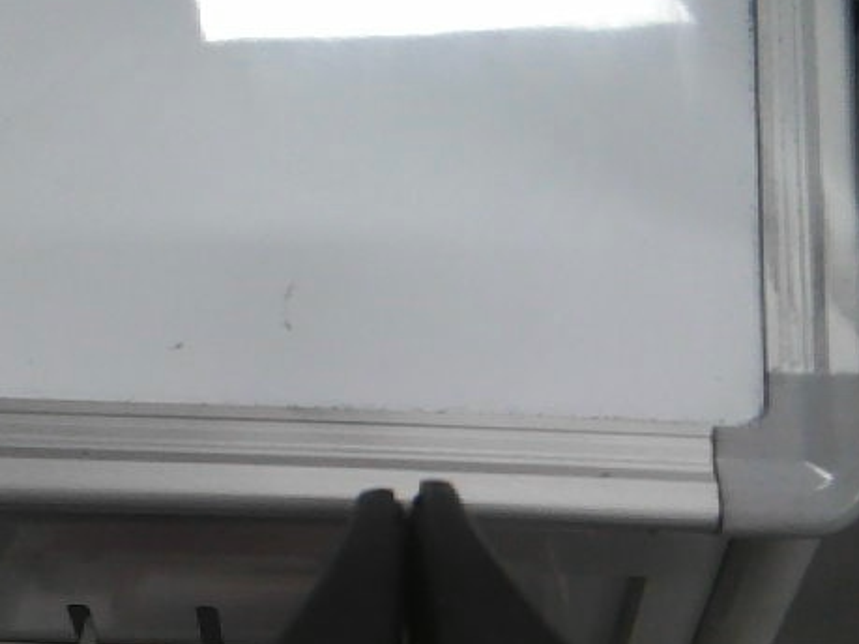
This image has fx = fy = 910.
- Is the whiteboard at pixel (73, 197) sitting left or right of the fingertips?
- Left, no doubt.
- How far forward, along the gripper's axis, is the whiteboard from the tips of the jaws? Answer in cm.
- Something like 9.6 cm.
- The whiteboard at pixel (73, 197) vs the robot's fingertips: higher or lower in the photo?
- The whiteboard at pixel (73, 197) is higher in the photo.
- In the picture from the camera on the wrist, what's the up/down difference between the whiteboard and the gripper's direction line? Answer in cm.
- Just 2.3 cm up.
